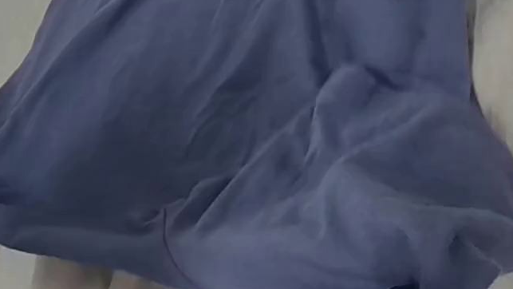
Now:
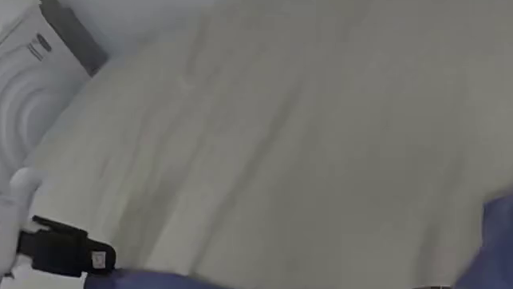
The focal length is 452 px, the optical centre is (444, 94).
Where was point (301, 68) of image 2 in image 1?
out of view
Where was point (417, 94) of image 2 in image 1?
out of view
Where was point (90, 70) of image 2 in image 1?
out of view
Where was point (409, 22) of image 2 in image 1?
out of view
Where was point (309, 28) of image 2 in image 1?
out of view
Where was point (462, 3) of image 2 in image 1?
out of view
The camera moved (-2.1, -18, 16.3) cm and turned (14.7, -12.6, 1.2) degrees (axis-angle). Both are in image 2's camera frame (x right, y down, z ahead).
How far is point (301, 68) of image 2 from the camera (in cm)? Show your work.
Same point in image 1: out of view, so can't triangulate
Depth ≈ 56.6 cm
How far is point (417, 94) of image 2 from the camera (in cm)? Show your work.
Same point in image 1: out of view, so can't triangulate
Depth ≈ 42.7 cm
